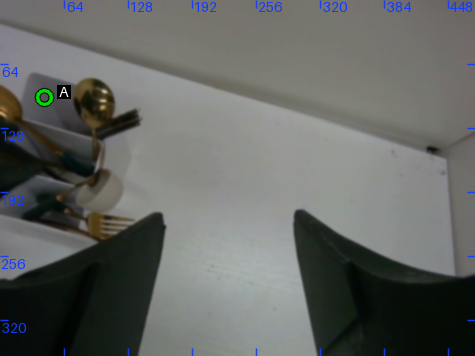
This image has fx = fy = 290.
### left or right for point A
left

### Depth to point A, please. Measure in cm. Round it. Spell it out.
thirty-three centimetres

